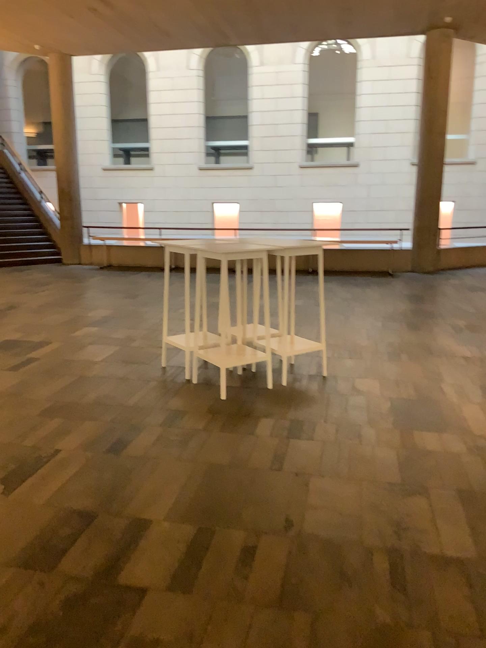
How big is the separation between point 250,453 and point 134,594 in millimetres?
1320

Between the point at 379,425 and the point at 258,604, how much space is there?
193cm

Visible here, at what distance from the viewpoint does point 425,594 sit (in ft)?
7.02

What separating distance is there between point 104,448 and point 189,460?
22.6 inches

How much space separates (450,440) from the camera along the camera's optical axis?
354 centimetres

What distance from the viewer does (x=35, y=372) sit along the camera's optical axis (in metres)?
4.79

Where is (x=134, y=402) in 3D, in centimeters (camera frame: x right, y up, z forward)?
(-83, -66, 412)

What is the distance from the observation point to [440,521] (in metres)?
2.63

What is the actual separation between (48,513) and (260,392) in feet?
6.85

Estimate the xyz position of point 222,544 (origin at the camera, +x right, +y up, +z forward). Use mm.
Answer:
(-87, -1031, 2439)

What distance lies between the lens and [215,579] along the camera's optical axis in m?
2.21

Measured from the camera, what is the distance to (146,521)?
2611 millimetres

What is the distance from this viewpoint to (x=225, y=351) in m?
4.42

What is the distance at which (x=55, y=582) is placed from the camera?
2.19m

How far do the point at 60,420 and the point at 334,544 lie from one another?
218 cm

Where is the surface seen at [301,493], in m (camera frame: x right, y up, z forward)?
(0.32, -0.94, 2.87)

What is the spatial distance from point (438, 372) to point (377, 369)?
538mm

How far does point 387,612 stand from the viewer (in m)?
2.05
